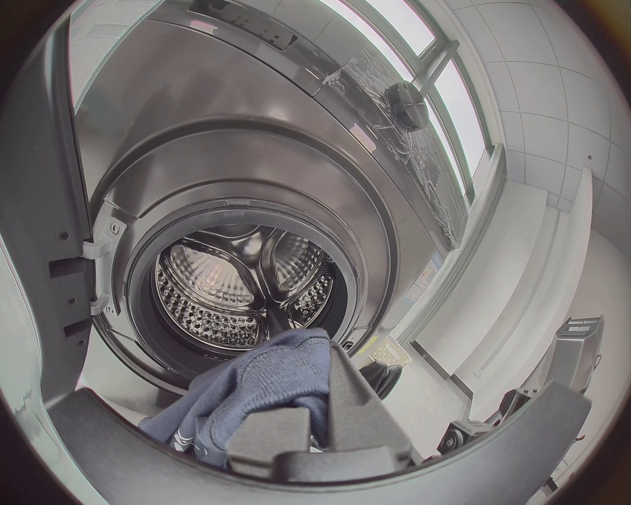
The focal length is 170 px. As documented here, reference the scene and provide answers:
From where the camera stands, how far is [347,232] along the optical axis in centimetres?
19.8

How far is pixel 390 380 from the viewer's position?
0.584m

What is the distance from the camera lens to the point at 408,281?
0.904 ft

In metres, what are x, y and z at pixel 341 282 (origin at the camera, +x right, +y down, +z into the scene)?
(0.039, 0.044, 0.241)

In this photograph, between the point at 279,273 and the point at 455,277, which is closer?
the point at 279,273

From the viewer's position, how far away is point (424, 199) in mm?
205

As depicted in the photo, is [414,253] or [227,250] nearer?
[414,253]

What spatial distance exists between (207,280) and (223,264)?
71 mm

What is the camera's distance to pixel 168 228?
12.1 centimetres

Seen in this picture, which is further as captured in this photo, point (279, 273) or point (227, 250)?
point (279, 273)

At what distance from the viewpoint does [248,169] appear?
0.134m

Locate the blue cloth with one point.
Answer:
(263, 388)

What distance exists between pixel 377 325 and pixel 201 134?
1.222 feet

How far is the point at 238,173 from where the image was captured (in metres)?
0.133

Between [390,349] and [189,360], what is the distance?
0.902 m

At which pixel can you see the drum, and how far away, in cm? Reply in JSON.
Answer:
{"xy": [237, 290], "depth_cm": 49.1}

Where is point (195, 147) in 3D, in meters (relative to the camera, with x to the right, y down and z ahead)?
(-0.098, -0.087, 0.109)

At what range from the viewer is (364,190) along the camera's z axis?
0.177 m

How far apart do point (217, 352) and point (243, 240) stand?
0.272 meters
